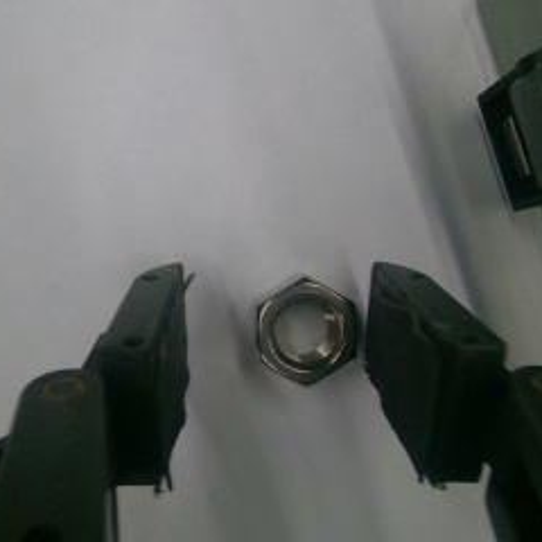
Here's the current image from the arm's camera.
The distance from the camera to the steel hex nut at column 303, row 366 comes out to ten centimetres.
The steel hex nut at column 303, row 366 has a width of two centimetres.
